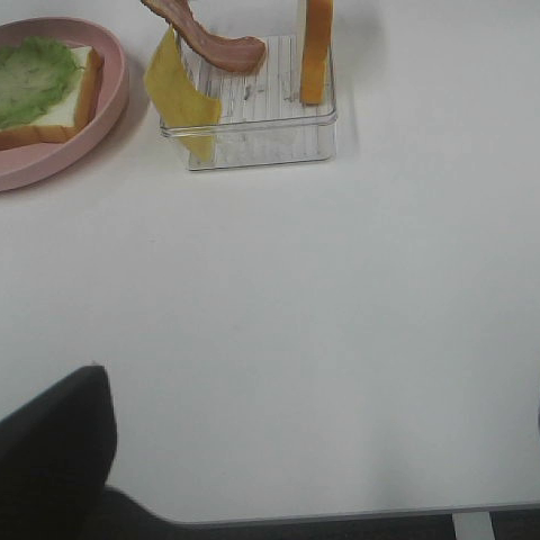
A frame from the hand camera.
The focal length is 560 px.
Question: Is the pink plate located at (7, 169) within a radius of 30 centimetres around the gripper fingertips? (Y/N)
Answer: N.

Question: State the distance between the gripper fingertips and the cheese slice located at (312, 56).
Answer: approx 37.5 centimetres

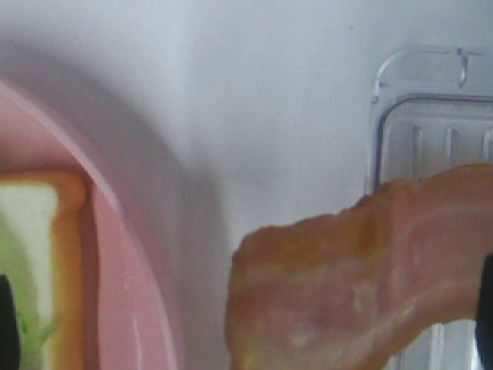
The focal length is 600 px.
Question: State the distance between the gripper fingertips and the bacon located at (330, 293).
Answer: approx 1.9 centimetres

